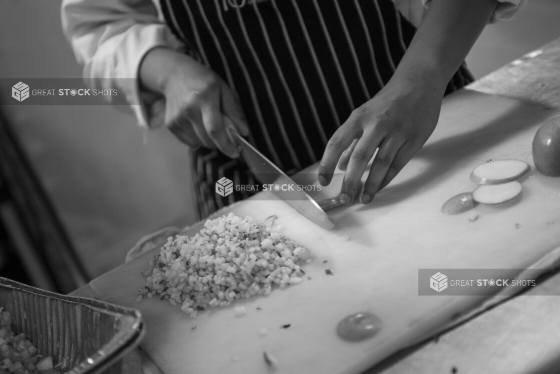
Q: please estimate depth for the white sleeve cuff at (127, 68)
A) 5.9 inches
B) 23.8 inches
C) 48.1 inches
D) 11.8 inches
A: C
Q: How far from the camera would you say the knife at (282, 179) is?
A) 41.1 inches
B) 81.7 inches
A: A
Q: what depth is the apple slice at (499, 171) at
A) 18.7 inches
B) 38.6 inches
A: B
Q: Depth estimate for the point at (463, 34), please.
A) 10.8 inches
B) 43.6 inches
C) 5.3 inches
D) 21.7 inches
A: B
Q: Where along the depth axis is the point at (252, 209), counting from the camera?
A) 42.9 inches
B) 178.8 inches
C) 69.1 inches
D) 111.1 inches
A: A
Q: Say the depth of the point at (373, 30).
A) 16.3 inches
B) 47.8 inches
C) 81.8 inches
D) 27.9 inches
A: B
